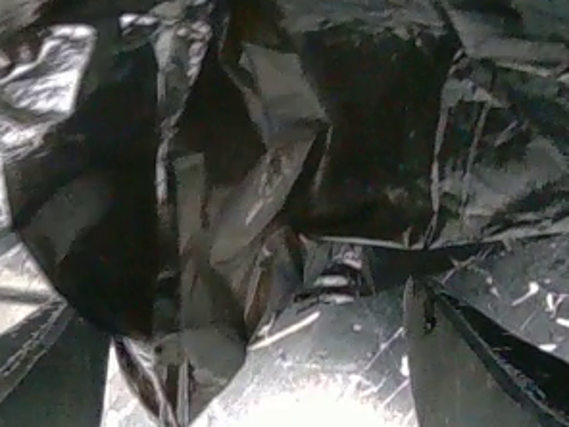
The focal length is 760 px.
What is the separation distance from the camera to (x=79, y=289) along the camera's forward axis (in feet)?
0.429

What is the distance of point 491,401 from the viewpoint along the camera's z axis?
95mm

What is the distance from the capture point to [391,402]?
203 mm

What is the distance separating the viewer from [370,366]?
20.4 cm

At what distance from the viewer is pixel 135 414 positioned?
221 millimetres

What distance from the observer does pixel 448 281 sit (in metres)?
0.198

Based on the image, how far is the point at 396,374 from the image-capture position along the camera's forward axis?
202mm
